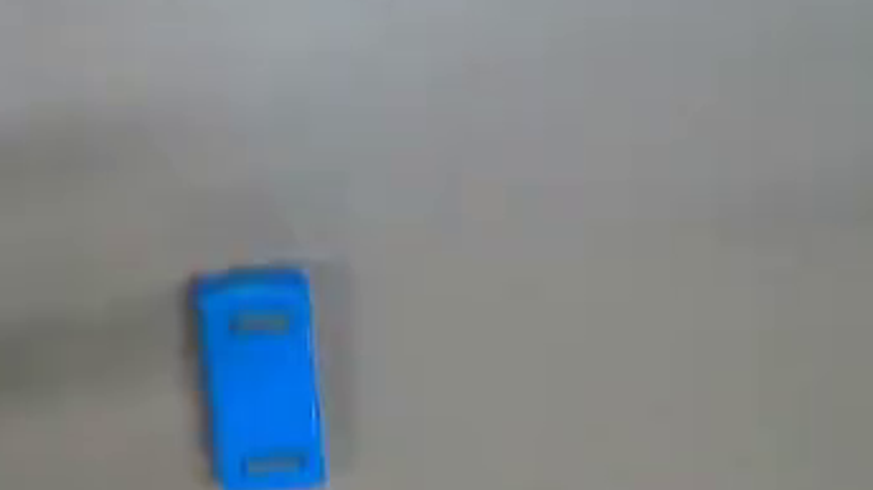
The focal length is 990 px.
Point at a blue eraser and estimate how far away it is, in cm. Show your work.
Pixel: (255, 321)
Opposite edges: (204, 390), (315, 377)
Apparent size = sqrt((315 - 204)^2 + (390 - 377)^2) = 112 px
Physical size: about 5.4 cm
Depth = focal length * physical size / apparent size = 990 * 5.4 / 112 = 47.7 cm
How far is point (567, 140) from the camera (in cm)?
51.1
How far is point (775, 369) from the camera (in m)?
0.543
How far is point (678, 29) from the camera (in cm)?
51.0
